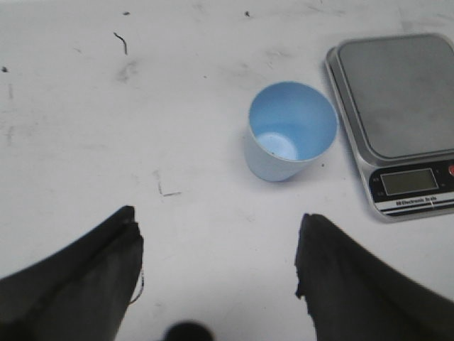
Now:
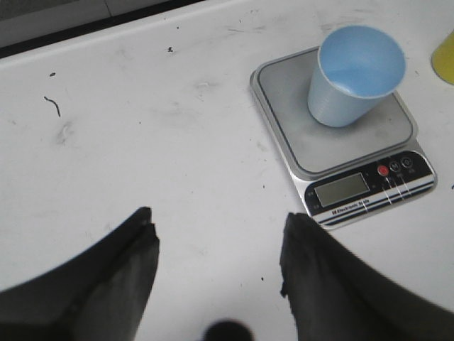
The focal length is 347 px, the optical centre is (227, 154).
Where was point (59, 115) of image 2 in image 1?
[125, 53]
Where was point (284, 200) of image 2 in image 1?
[342, 183]
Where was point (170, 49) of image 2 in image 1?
[247, 13]
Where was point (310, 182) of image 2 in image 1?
[377, 167]
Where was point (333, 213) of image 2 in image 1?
[398, 204]
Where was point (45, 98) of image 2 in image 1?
[115, 34]
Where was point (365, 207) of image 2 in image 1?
[432, 204]
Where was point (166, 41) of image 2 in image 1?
[244, 5]
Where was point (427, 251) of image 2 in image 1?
out of view
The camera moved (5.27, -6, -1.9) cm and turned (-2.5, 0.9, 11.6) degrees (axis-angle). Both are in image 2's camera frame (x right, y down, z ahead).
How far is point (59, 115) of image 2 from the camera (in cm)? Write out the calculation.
Match in image 1: (125, 53)
Lens distortion: small
Without the rotation = (125, 53) rotated by (2.5, -0.9, -11.6) degrees = (98, 60)
Disparity in y = 60 − 115 = -55 px
Pixels from centre = 60 − 154 = -94 px
Depth = (focal length × move down − pixels from centre × move ahead) / disparity = (347 × (-6) − (-94) × (-1.9)) / (-55) = (-2082 − 178.6) / (-55) = -2260.6 / (-55) = 41.1 cm
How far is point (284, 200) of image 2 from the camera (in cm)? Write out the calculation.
Match in image 1: (342, 183)
Lens distortion: small
Without the rotation = (342, 183) rotated by (2.5, -0.9, -11.6) degrees = (338, 145)
Disparity in y = 145 − 200 = -55 px
Pixels from centre = 145 − 154 = -9 px
Depth = (focal length × move down − pixels from centre × move ahead) / disparity = (347 × (-6) − (-9) × (-1.9)) / (-55) = (-2082 − 17.1) / (-55) = -2099.1 / (-55) = 38.2 cm
